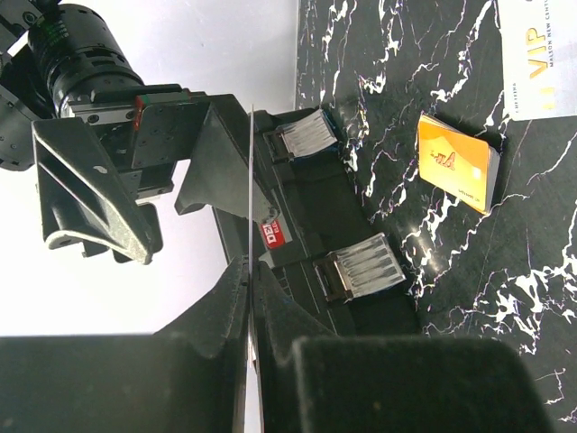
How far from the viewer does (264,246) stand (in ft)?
1.741

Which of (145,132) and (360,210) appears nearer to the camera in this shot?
(145,132)

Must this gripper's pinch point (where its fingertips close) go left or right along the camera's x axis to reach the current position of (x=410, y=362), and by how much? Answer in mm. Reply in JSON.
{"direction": "right", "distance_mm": 25}

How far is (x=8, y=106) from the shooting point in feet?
0.792

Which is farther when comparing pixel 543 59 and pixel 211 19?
pixel 211 19

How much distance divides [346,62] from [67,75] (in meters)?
0.356

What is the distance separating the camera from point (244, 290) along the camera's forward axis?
106mm

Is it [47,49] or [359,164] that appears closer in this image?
[47,49]

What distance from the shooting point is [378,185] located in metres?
0.507

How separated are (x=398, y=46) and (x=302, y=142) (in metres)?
0.239

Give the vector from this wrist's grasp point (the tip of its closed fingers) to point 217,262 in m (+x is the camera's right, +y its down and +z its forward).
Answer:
(-0.130, 0.074, 0.639)

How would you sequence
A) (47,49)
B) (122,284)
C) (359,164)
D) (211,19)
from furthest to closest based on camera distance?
1. (122,284)
2. (211,19)
3. (359,164)
4. (47,49)

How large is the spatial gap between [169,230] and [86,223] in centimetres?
59.5

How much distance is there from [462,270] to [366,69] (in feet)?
0.789

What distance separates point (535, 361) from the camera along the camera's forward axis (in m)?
0.313

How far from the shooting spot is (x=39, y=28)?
235mm

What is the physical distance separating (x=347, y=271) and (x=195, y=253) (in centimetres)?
39.0

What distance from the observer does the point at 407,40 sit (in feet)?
1.172

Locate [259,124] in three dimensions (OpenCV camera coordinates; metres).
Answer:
(-0.047, -0.146, 0.616)

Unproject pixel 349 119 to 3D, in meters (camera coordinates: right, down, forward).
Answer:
(0.081, -0.131, 0.536)

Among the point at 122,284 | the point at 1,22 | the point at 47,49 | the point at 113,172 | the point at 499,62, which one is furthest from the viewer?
the point at 122,284

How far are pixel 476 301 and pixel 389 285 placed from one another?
123 mm

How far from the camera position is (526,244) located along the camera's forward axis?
0.290 m

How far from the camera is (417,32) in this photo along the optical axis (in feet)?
1.111

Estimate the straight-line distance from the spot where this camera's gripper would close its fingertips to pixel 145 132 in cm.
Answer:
11.1

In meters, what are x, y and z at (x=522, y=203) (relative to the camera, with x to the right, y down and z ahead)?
(0.161, -0.009, 0.281)

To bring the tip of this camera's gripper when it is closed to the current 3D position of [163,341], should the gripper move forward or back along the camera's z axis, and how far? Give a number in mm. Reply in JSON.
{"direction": "back", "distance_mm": 116}
